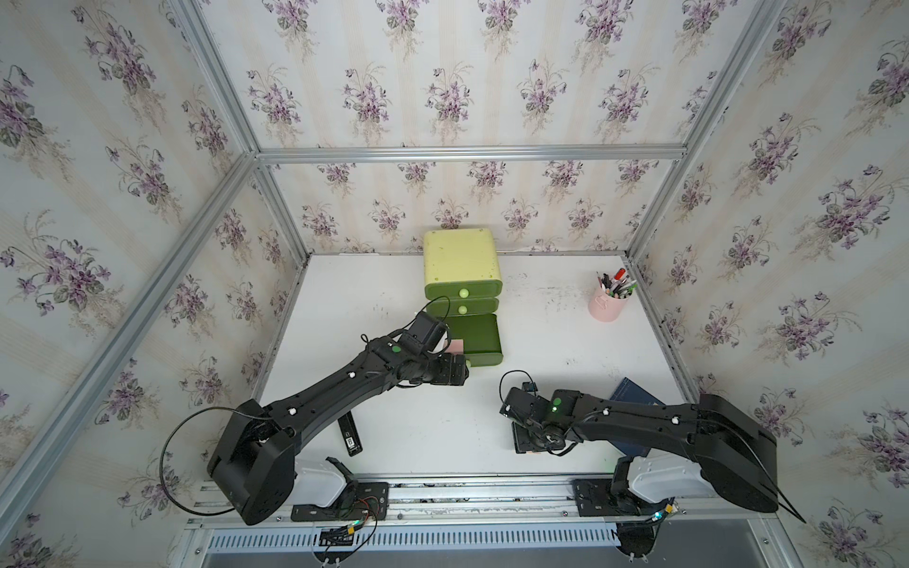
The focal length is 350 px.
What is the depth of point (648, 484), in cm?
59.4
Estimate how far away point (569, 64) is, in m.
0.83
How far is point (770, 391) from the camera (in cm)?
76.7
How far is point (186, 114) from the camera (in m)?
0.74
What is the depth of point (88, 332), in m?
0.55
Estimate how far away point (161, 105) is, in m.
0.68
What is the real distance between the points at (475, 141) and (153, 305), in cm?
81.8
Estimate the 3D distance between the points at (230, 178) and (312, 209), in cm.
28.7
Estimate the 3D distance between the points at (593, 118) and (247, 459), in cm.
104.6
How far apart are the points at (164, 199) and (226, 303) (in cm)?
28.7
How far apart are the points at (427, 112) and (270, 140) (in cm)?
43.5
